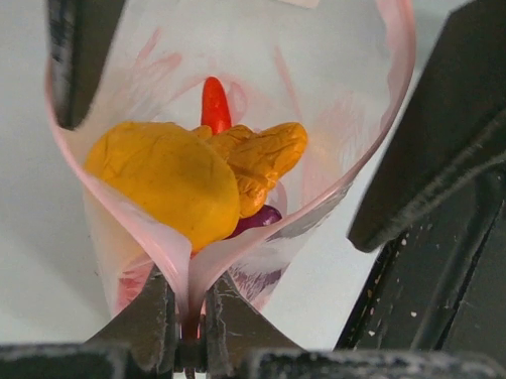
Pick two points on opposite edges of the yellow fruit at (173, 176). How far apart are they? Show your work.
Physical span ≈ 7.2 cm
Edges: (110, 129), (236, 222)
Span in pixels = √((236 - 110)² + (222 - 129)²) = 157 px
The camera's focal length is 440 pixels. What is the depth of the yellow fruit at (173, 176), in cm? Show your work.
Distance = focal length · physical span / span in pixels = 440 · 7.2 / 157 = 20.2 cm
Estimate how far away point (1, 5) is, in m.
0.490
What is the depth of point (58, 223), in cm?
42.2
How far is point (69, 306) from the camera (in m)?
0.403
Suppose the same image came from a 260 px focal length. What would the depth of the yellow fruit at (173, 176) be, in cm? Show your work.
Distance = focal length · physical span / span in pixels = 260 · 7.2 / 157 = 11.9 cm
